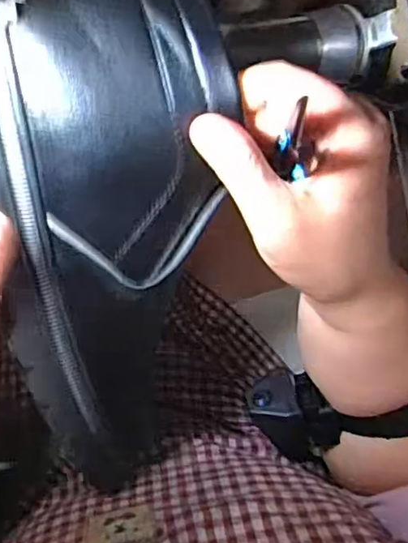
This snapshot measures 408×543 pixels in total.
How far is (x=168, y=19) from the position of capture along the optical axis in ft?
0.754

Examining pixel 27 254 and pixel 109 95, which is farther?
pixel 27 254

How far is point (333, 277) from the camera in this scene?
0.261m

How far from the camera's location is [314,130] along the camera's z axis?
0.245 metres

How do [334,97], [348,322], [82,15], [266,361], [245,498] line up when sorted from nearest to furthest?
[82,15] → [334,97] → [348,322] → [245,498] → [266,361]

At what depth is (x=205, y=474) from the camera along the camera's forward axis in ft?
1.183

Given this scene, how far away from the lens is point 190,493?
1.110 ft

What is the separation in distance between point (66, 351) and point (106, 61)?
0.132 metres

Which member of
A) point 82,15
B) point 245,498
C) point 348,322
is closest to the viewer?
point 82,15

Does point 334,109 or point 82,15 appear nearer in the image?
point 82,15

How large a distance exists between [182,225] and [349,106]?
0.285ft

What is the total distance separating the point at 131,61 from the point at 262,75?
55mm

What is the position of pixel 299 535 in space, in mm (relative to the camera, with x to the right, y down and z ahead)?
(47, 131, 295)

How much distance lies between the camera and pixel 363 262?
10.46 inches

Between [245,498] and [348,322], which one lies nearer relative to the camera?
[348,322]

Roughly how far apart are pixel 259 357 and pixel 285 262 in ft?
0.934

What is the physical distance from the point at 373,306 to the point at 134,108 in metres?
0.143

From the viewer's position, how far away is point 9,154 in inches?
8.74

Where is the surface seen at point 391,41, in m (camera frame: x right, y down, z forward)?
(0.106, -0.130, 0.347)

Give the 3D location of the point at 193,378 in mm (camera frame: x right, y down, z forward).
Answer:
(-10, 95, 518)

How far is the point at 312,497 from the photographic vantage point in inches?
12.80

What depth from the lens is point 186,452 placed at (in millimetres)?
390

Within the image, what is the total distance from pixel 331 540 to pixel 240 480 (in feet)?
0.234
